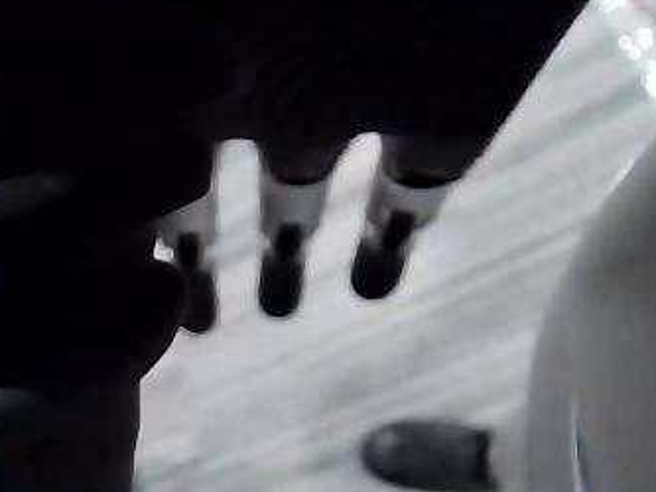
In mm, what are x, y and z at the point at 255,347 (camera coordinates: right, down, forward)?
(-69, 96, 556)

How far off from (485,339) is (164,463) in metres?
0.315

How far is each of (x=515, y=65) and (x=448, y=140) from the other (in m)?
0.016

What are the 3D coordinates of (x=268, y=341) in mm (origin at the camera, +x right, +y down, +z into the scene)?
(-55, 90, 555)

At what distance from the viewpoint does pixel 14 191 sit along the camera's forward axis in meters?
0.051

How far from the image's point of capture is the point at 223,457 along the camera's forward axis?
526mm

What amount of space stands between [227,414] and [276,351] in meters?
0.076

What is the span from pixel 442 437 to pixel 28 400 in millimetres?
479

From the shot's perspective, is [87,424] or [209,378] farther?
[209,378]

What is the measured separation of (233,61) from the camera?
0.068 metres

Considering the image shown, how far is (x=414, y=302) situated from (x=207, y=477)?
0.816 ft

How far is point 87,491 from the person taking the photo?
0.221 ft

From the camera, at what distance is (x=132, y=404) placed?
7.1cm

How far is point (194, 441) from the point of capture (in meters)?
0.537

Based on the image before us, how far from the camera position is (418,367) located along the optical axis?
1.706 ft

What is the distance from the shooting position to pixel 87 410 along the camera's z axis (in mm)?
62

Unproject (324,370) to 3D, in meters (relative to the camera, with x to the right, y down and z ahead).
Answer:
(-0.003, 0.113, 0.536)

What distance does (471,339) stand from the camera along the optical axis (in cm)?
51.8

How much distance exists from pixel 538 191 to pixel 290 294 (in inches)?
15.96
